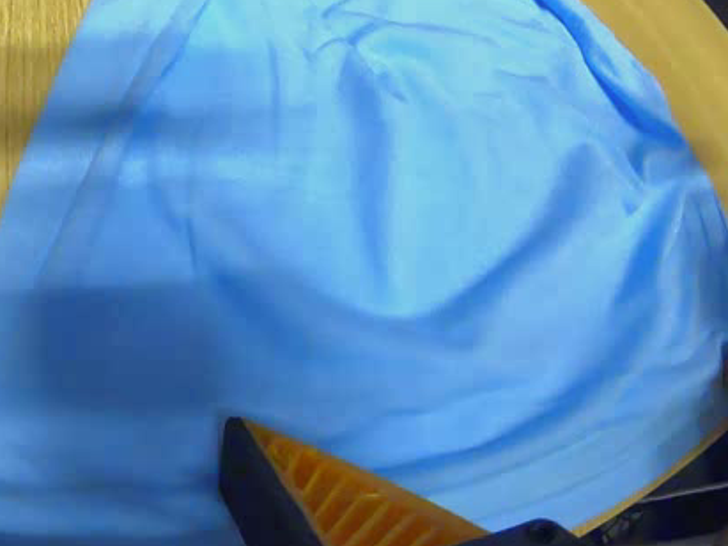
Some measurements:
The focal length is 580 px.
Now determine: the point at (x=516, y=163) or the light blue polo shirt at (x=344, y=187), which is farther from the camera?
The point at (x=516, y=163)
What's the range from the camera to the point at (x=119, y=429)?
13.6 centimetres
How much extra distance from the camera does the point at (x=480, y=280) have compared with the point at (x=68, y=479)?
7.8 centimetres
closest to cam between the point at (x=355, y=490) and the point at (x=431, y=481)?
The point at (x=355, y=490)
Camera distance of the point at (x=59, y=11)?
17.7 centimetres
